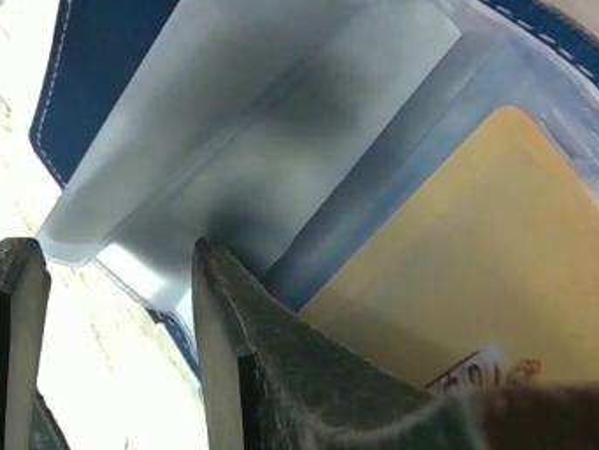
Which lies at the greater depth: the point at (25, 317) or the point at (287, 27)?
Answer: The point at (25, 317) is the farther one.
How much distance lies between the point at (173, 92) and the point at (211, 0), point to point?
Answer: Around 1.7 cm.
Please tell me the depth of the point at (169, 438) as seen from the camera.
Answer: The point at (169, 438) sits about 18.3 cm away.
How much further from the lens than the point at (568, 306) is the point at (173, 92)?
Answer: Around 2.0 cm, I think.
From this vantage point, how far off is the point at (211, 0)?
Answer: 10.2 cm.
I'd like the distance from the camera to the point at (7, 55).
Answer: Somewhere near 18.7 cm.
